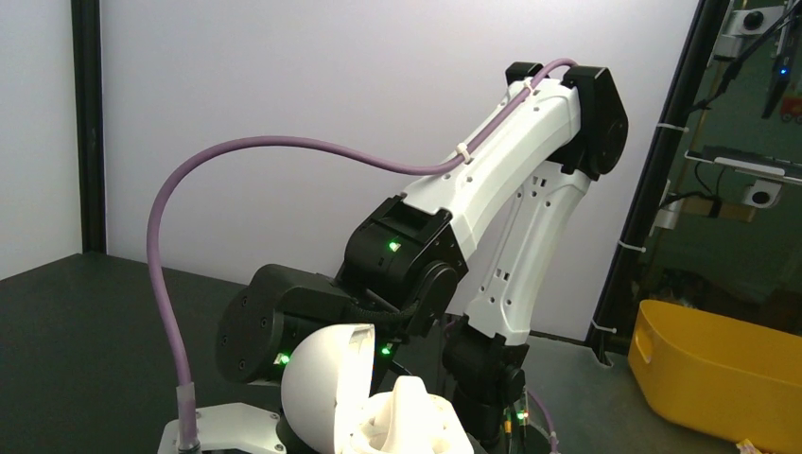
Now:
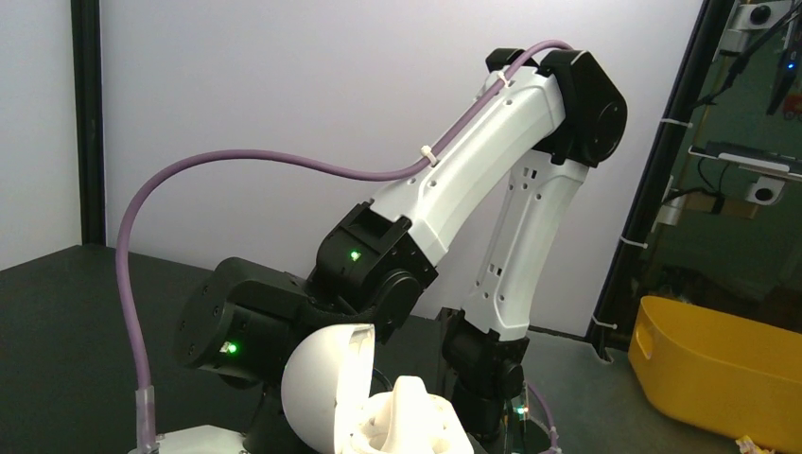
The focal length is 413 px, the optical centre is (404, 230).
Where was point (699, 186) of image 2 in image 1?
[696, 190]
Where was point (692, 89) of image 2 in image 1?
[688, 93]
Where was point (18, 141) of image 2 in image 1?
[19, 151]
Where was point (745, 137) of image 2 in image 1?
[741, 141]
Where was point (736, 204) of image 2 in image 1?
[733, 208]
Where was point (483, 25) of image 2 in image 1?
[480, 32]
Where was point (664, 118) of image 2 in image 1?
[660, 123]
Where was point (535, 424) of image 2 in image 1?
[536, 429]
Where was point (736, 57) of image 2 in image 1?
[730, 62]
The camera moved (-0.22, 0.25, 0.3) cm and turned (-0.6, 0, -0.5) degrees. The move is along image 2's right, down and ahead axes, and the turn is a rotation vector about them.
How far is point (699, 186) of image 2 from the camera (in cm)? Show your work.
In image 1: (696, 190)
Lens distortion: small
With the camera's turn undone = (696, 190) rotated by (0.6, 0, 0.5) degrees = (697, 188)
Shift in x = 697 - 699 = -2 px, too small to triangulate
Depth ≈ 67.9 cm
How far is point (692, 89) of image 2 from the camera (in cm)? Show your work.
In image 1: (688, 93)
Lens distortion: small
With the camera's turn undone = (688, 93) rotated by (0.6, 0, 0.5) degrees = (690, 91)
Shift in x = 690 - 692 = -2 px, too small to triangulate
Depth ≈ 62.4 cm
